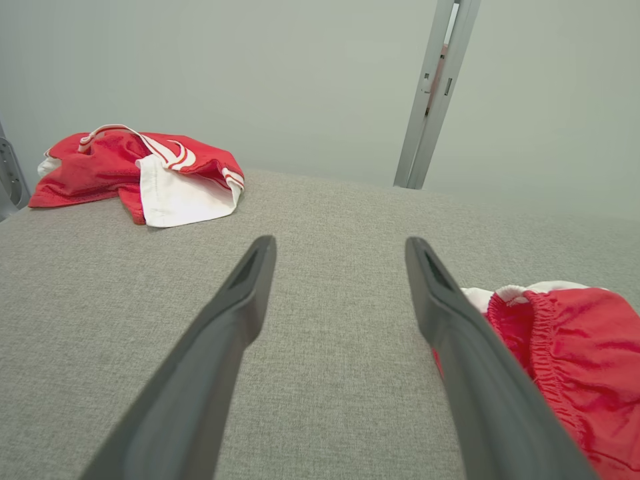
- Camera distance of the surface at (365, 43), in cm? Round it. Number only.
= 63
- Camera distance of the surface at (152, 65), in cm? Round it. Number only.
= 67
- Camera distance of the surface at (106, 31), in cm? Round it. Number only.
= 64
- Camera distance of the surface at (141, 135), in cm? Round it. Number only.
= 38
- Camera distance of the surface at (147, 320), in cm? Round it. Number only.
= 24
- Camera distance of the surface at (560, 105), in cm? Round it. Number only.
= 67
